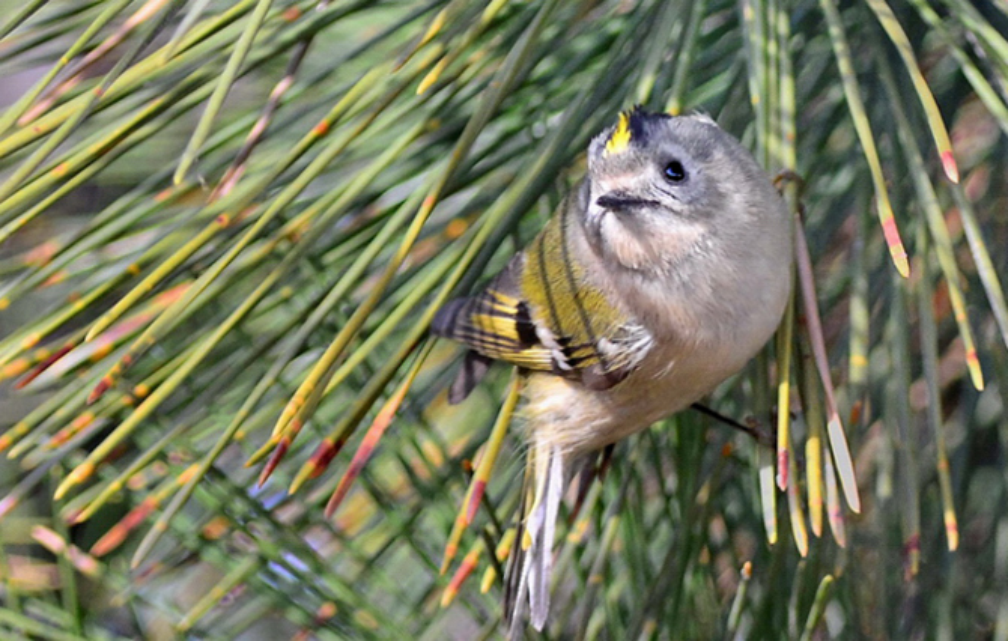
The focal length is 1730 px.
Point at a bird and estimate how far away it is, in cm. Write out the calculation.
Position in the image: (626, 304)
Edge pixels: (509, 611), (730, 137)
Size in pixels = sqrt((730 - 509)**2 + (611 - 137)**2) = 523 px
True size ~ 8.9 cm
Distance = focal length * true size / size in pixels = 1730 * 8.9 / 523 = 29.4 cm
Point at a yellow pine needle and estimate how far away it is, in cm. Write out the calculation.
Position in the image: (936, 232)
Edge pixels: (885, 69), (981, 388)
Size in pixels = sqrt((981 - 885)**2 + (388 - 69)**2) = 333 px
True size ~ 4.4 cm
Distance = focal length * true size / size in pixels = 1730 * 4.4 / 333 = 22.9 cm
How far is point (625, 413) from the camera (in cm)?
30.2
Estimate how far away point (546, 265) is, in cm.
30.9
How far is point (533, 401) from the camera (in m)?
0.329
